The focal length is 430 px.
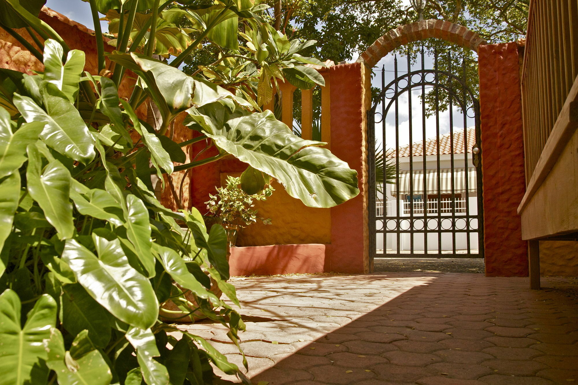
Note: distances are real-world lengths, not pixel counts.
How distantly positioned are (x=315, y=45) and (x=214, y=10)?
813 cm

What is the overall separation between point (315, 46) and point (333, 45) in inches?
30.7

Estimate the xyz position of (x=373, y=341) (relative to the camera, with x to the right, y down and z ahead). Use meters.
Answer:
(0.40, 0.70, 2.02)

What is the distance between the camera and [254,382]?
1.44 m

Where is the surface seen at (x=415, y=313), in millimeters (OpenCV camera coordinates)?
(800, 766, 2707)

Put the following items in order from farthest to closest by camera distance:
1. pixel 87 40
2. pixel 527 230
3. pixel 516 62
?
pixel 516 62, pixel 87 40, pixel 527 230

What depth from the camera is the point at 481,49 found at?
4.95 m

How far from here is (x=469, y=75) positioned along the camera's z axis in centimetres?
1015

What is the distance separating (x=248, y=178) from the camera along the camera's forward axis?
1.59 metres

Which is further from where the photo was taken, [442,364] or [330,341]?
[330,341]

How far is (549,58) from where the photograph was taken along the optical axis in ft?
5.88

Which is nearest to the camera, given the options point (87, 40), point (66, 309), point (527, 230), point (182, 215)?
point (66, 309)

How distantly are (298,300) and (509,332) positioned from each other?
1498 millimetres

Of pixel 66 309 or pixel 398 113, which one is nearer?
pixel 66 309

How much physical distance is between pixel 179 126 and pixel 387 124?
106 inches

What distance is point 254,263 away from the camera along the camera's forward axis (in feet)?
16.8

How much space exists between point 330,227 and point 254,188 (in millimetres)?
3760

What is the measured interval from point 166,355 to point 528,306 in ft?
8.84

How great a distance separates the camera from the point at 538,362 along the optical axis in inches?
65.9

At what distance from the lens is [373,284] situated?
422 centimetres

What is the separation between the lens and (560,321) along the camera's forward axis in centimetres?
241

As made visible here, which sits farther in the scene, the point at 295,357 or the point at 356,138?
the point at 356,138

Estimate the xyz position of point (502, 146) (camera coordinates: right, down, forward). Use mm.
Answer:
(2389, -517, 4773)
